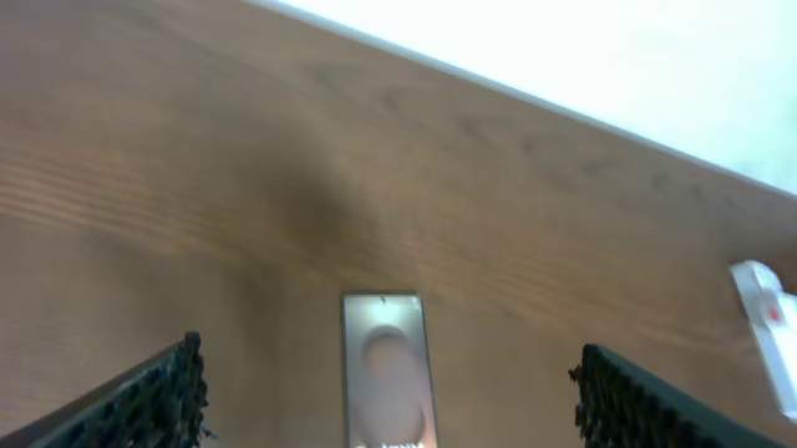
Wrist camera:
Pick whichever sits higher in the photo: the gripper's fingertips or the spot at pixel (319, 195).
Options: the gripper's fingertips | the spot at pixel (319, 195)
the spot at pixel (319, 195)
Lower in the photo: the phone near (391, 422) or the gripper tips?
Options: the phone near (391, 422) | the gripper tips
the phone near (391, 422)
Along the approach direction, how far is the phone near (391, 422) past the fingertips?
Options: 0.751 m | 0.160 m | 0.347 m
0.160 m
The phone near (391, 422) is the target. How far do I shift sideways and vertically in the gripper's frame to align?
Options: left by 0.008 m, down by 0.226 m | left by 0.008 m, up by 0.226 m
left by 0.008 m, down by 0.226 m
